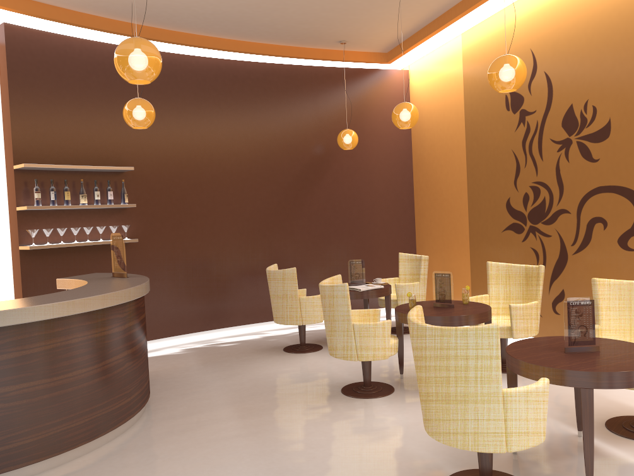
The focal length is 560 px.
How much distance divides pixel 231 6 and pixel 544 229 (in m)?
4.27

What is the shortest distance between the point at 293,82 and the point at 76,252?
3.82 meters

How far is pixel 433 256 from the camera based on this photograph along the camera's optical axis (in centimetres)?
839

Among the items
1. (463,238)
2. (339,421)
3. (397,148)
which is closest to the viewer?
(339,421)

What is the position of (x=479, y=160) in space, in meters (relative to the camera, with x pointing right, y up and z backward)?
(2.07, 0.99, -7.10)

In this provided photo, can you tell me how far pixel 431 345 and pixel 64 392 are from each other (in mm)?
2477

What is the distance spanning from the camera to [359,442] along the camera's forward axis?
389 cm

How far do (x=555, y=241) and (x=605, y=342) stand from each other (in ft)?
8.05

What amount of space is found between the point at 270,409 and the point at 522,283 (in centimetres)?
285

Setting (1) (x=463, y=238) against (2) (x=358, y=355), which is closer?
(2) (x=358, y=355)

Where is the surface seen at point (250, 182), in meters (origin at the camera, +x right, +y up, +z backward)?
(-0.94, 0.78, -7.89)

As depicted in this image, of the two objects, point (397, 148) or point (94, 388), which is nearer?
point (94, 388)

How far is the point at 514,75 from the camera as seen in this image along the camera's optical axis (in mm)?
4309

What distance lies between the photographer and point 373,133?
861 centimetres

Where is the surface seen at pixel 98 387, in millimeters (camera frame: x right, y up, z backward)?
(-1553, -1063, -3972)

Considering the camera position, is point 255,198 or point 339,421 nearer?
point 339,421

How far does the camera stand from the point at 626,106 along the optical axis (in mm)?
4934

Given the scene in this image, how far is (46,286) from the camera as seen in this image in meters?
6.26

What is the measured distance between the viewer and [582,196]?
5489 mm

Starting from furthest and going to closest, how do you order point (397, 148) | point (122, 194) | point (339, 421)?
point (397, 148)
point (122, 194)
point (339, 421)

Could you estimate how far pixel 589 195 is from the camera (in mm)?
5402

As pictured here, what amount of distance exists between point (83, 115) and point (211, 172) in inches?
68.9

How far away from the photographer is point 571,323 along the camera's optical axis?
11.1 feet
